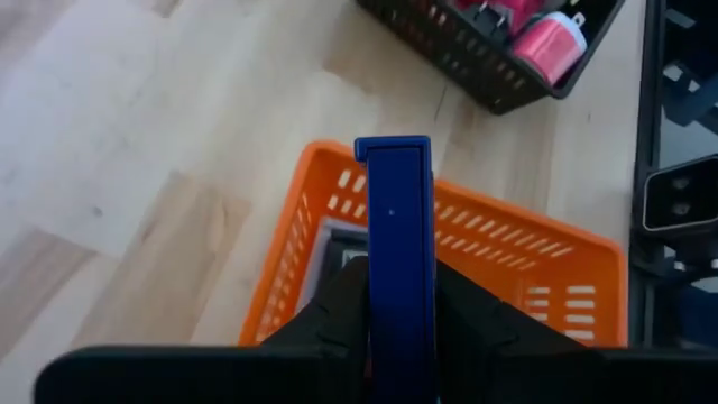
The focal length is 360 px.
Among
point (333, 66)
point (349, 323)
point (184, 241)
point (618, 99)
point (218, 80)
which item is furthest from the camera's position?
point (618, 99)

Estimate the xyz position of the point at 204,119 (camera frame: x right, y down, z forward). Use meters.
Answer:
(-0.079, -0.043, 0.182)

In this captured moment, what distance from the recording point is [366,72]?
0.228 m

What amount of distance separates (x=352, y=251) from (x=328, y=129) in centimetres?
8.0

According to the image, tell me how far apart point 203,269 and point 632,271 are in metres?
0.258

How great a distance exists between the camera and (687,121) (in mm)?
283

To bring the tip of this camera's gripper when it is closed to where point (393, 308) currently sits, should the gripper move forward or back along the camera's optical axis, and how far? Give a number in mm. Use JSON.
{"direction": "back", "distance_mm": 29}

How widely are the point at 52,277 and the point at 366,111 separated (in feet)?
0.565

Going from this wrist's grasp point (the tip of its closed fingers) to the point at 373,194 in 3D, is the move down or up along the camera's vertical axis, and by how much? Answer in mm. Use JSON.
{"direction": "up", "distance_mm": 22}

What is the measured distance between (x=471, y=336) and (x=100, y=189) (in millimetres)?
171

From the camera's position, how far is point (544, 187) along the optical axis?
0.236 m

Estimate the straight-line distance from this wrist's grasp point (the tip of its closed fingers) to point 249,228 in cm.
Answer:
9.0

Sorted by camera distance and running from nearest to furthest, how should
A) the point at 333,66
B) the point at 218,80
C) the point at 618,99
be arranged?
the point at 218,80 < the point at 333,66 < the point at 618,99

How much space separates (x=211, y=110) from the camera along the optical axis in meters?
0.184

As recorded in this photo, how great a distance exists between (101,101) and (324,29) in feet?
0.431

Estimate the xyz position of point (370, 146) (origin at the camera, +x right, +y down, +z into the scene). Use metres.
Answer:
(0.002, -0.013, 0.081)

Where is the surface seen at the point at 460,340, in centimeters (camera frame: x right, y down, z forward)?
(1.9, 2.6, 7.1)

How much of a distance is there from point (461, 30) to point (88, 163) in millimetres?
197

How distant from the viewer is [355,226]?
180 mm

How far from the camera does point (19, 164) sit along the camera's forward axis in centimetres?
15.7

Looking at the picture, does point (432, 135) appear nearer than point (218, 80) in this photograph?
No

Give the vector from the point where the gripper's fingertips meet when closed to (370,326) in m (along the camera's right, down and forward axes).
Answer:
(-0.008, 0.008, -0.029)

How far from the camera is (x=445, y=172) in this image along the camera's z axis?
22.1 centimetres

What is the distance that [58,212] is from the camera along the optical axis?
156 mm

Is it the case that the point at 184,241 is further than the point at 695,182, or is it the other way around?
the point at 695,182

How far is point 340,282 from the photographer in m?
0.085

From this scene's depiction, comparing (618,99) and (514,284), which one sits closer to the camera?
(514,284)
